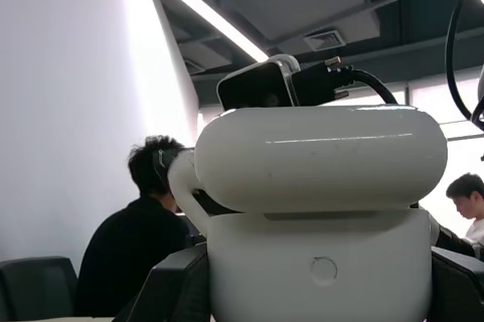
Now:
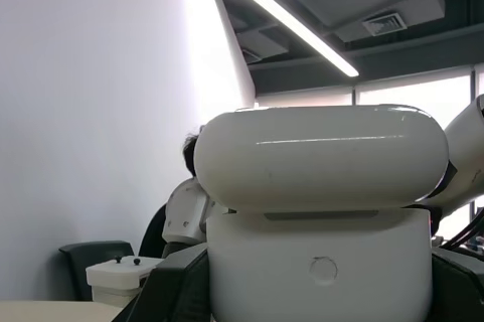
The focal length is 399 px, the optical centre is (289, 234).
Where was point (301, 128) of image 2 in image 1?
moved
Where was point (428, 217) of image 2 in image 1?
on the gripper
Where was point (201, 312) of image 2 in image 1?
on the gripper
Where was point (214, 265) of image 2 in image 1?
on the gripper
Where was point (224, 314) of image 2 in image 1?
on the gripper
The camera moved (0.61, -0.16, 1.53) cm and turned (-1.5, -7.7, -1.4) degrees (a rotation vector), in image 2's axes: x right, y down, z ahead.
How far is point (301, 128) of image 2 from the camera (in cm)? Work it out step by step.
Same point in image 1: it moved, so can't triangulate
Depth ≈ 7.6 cm
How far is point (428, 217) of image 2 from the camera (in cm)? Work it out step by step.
Same point in image 1: it moves with the camera, so can't triangulate
Depth ≈ 9.0 cm
